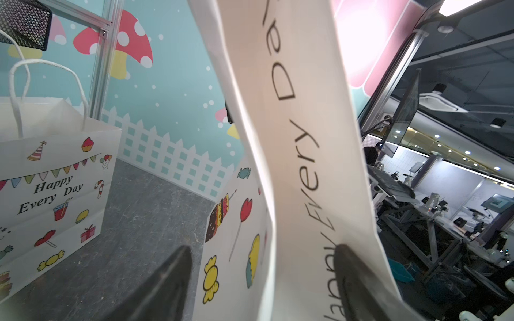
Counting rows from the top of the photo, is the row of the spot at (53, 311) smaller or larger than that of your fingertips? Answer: larger
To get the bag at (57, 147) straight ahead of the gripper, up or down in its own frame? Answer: down
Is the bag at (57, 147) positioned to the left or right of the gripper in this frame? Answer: left
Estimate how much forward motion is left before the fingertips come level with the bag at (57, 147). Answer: 0.19 meters
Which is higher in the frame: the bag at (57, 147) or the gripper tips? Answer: the bag at (57, 147)
